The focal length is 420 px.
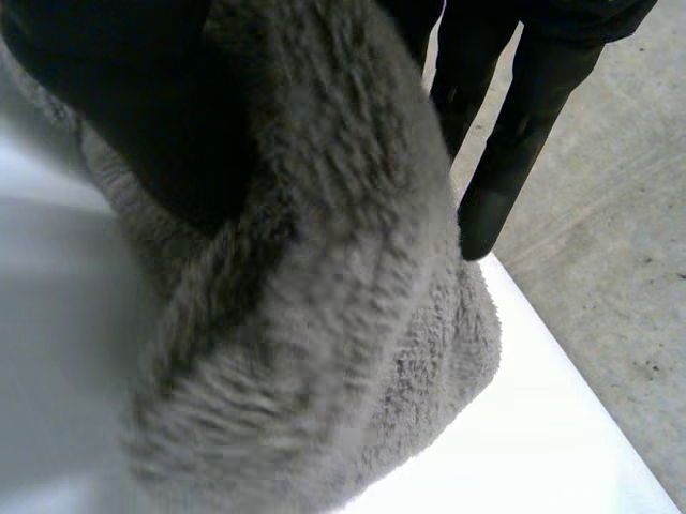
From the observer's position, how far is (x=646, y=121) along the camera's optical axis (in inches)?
21.94

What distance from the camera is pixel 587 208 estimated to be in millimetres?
585

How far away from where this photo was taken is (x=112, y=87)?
0.195 ft

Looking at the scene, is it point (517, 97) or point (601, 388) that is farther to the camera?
point (601, 388)

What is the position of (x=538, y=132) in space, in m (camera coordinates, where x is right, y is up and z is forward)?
(0.055, 0.033, 0.115)

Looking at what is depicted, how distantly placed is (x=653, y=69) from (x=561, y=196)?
0.198 meters

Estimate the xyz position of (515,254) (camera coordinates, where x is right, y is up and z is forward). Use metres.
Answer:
(0.265, -0.001, 0.635)

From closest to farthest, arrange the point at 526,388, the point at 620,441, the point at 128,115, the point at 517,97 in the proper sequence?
the point at 128,115 < the point at 517,97 < the point at 526,388 < the point at 620,441

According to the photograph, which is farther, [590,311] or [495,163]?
[590,311]

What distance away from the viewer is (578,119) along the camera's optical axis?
606mm

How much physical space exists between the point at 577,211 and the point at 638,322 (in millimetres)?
166

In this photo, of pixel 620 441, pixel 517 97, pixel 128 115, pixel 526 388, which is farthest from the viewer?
pixel 620 441

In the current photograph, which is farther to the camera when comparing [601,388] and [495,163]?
[601,388]

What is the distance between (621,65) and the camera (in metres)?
0.582

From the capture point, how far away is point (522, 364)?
0.352 meters

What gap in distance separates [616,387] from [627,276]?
144 millimetres

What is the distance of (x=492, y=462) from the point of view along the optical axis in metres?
0.205

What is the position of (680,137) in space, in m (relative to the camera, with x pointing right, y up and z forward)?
(0.436, 0.148, 0.535)

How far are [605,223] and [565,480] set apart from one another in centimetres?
42.4

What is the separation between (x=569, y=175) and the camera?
23.77 inches

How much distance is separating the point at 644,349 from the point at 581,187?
8.99 inches

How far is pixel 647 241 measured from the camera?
0.541m
